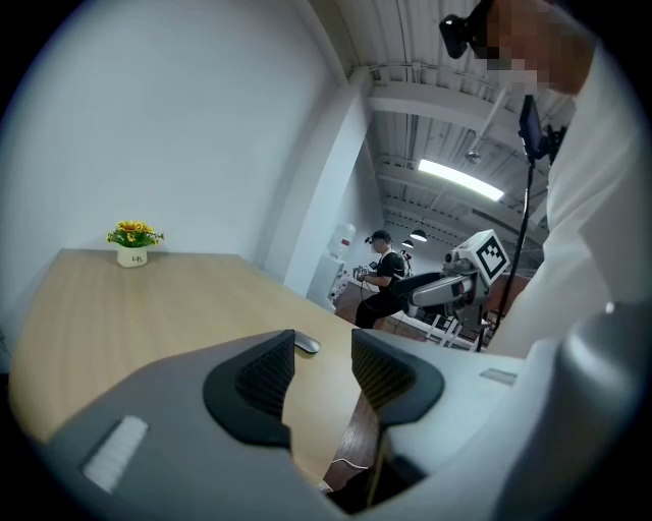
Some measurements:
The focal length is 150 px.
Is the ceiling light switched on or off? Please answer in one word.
On
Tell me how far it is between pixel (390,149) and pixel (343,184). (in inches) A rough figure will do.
68 in.
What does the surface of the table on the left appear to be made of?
It appears to be made of light-coloured wood or a wood-effect laminate.
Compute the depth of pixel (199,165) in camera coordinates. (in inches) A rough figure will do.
22 in.
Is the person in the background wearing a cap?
Yes, a dark cap.
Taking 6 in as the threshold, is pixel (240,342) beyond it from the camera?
No.
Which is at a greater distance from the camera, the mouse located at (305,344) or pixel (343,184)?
Pixel (343,184).
